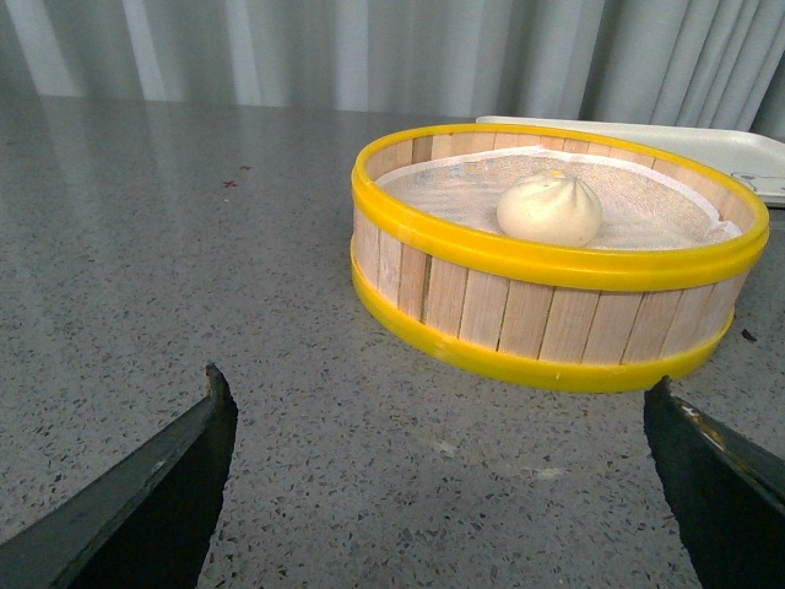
**To push the cream-white pleated bun off the farther of the photo's left and right edges, which side of it do I poke, left or right?
(A) right
(B) left**
A

**A gripper heading camera-right to come level with the cream-white pleated bun halts here. Which error is this, overshot or stopped short?
(A) overshot
(B) stopped short**
B

